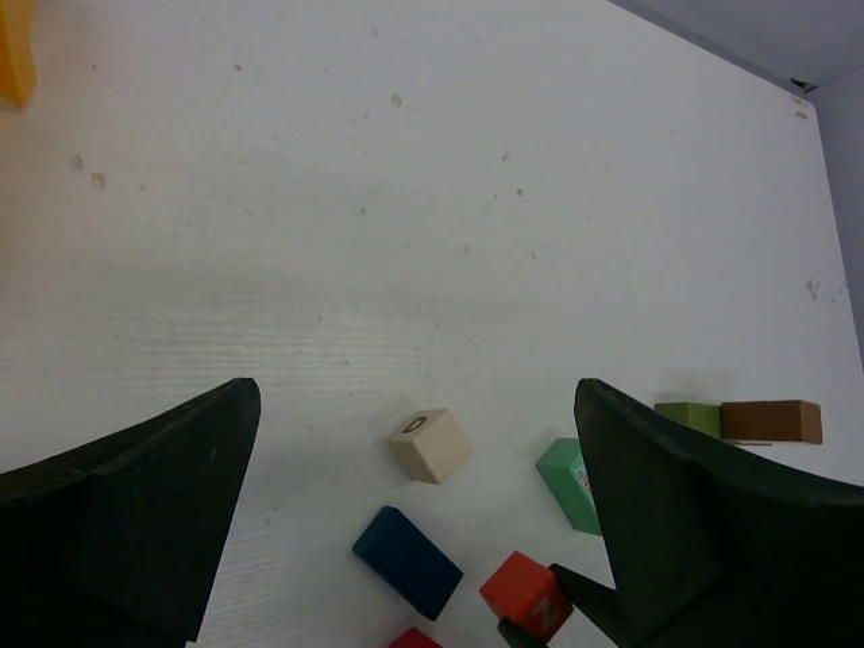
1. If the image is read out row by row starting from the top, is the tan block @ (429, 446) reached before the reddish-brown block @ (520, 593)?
yes
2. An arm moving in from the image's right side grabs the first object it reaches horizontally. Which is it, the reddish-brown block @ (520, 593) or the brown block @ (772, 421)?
the brown block
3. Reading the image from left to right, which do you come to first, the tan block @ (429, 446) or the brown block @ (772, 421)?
the tan block
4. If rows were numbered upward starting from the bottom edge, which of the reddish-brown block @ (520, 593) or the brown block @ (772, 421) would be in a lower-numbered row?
the reddish-brown block
